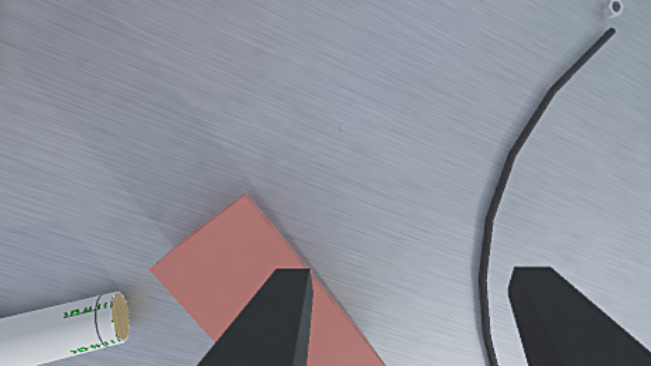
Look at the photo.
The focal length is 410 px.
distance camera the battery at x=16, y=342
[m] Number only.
0.164
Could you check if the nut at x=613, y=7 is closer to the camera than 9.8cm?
No
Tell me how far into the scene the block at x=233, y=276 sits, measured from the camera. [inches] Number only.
5.9
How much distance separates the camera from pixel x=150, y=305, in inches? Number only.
7.5
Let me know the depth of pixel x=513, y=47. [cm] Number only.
22.1
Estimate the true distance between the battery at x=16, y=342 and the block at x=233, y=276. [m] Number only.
0.087
